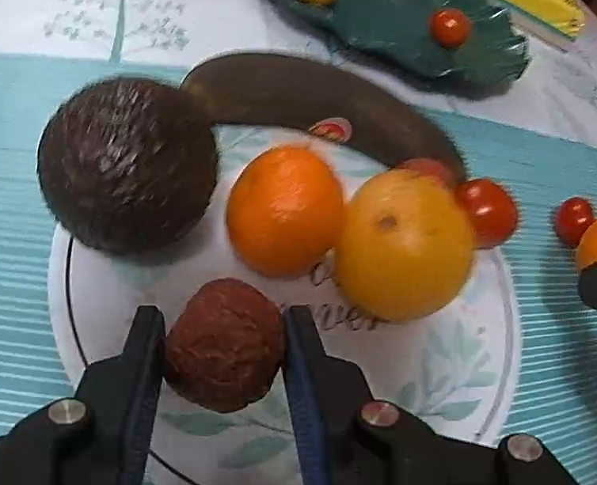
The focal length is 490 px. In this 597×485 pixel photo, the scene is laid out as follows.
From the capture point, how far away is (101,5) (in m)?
0.253

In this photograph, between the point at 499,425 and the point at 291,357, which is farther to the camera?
the point at 499,425

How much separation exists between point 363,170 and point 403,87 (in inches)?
3.58

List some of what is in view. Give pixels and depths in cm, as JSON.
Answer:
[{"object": "lychee", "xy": [225, 342], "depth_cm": 10.4}]

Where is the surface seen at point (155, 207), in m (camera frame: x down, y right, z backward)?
(-0.010, -0.042, -0.140)

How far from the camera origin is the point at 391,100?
223 mm

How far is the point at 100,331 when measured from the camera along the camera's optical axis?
0.499 feet

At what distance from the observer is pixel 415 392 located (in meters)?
0.177

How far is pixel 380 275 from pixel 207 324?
73mm

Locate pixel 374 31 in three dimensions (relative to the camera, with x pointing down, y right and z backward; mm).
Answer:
(-144, 56, -313)

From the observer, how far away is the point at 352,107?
21.8 centimetres

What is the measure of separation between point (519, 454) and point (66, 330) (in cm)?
13.8

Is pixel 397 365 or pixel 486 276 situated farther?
pixel 486 276

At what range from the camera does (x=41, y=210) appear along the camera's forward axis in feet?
0.553

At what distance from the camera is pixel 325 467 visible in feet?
0.254

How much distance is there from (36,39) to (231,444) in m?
0.226

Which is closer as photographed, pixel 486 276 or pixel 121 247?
pixel 121 247

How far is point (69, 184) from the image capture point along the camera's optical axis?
12.9 centimetres
